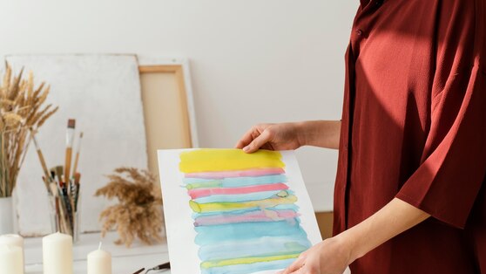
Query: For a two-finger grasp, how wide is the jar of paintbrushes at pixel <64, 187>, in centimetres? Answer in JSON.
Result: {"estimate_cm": 8}
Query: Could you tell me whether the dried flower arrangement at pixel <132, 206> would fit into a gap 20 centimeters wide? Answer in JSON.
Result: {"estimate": true}
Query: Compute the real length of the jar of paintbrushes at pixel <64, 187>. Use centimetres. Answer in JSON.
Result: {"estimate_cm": 30}
